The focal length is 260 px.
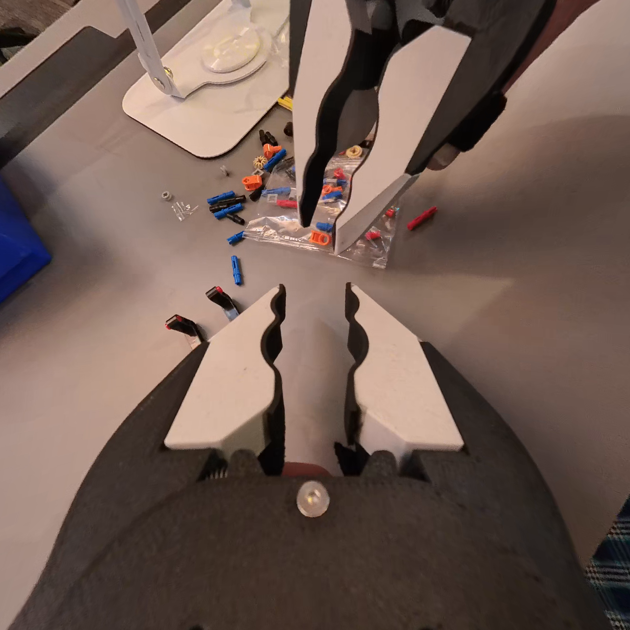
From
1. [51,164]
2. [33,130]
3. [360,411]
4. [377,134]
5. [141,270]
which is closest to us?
[360,411]

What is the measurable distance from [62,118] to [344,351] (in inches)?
16.32

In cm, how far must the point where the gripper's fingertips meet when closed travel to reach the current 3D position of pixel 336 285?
4.0

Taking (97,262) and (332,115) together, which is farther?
(97,262)

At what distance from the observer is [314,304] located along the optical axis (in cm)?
18.7

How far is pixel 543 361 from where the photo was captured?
0.503 ft

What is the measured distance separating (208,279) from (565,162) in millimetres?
272

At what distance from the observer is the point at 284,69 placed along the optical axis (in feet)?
0.844

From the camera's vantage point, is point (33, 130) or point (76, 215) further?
point (33, 130)

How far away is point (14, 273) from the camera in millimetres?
221

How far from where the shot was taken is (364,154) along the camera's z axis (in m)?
0.217

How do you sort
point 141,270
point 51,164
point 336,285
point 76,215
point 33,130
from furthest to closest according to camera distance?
1. point 33,130
2. point 51,164
3. point 76,215
4. point 141,270
5. point 336,285

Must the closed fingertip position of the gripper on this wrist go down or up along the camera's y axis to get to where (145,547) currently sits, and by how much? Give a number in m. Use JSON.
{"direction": "down", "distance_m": 0.054}

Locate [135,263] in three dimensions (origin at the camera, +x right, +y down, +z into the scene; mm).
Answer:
(-152, -44, 224)

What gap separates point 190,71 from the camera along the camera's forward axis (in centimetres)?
27.5

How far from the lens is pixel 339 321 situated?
181 millimetres

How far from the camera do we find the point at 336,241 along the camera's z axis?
6.00 inches

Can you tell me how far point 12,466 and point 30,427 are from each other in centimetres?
2.7

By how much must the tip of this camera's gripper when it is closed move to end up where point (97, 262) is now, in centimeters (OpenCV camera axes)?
(-19.0, -3.0, 7.9)

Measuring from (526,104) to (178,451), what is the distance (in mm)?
311

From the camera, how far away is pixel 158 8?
33.5 cm

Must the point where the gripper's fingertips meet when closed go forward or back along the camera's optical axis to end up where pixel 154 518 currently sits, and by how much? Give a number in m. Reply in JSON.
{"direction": "back", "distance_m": 0.105}

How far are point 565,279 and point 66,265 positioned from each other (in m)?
0.384

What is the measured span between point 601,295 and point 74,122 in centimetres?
50.4

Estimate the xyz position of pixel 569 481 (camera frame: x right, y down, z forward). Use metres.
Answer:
(0.131, 0.085, 0.136)

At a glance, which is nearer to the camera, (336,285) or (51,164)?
(336,285)

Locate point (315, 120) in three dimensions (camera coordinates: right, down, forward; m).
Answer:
(0.000, -0.093, 0.126)
